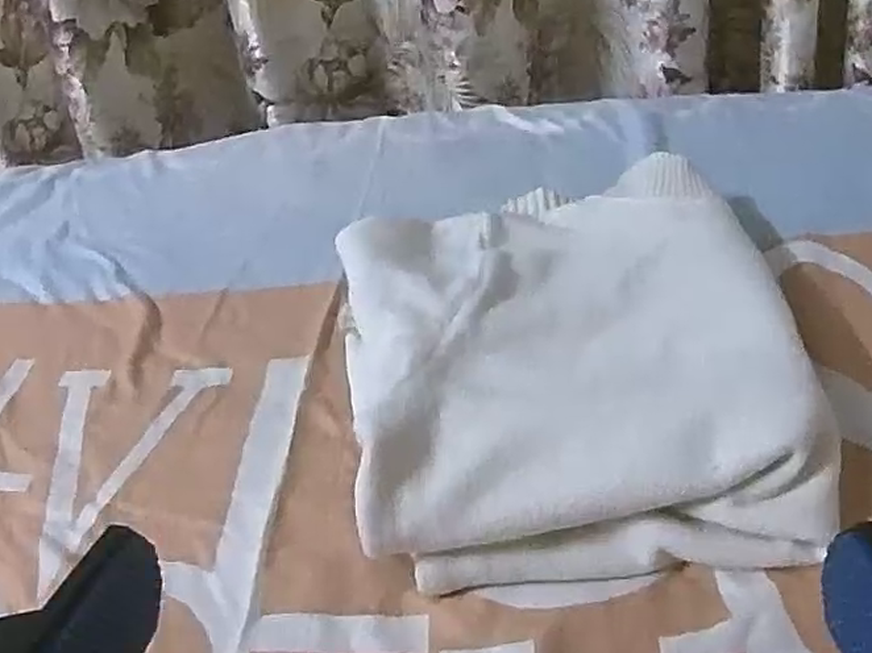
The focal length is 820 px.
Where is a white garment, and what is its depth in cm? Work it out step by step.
Position in the image: (589, 386)
Opposite edges: (349, 390), (807, 352)
Span in pixels = √((807 - 349)² + (390 - 352)²) = 460 px
Actual span ≈ 18.3 cm
Depth = focal length × actual span / span in pixels = 820 × 18.3 / 460 = 32.6 cm
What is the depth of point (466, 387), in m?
0.313
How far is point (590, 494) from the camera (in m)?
0.281
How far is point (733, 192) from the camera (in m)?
0.516
